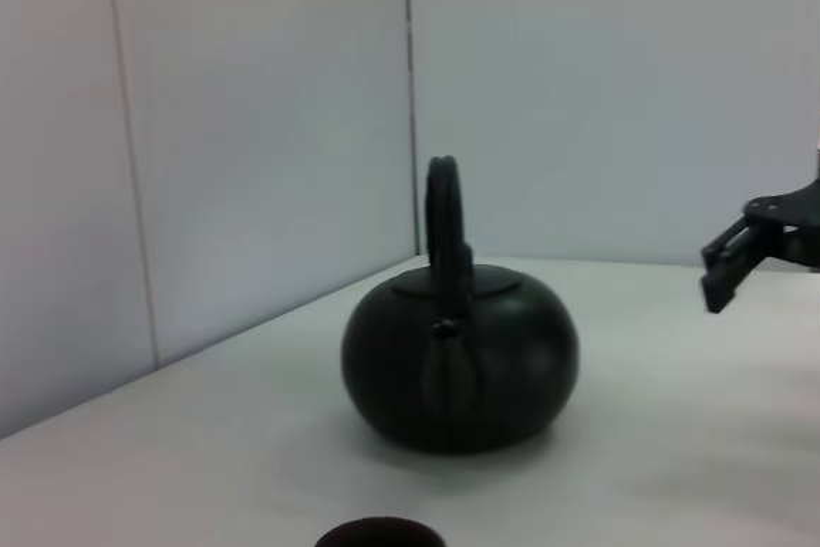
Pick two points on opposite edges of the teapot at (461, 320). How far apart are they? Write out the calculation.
True span ~ 11.7 cm
Edges: (385, 281), (576, 380)
Span in pixels = sqrt((576 - 385)**2 + (380 - 281)**2) = 215 px
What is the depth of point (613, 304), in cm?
73.0
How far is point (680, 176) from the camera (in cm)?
83.6
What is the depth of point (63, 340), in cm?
58.6
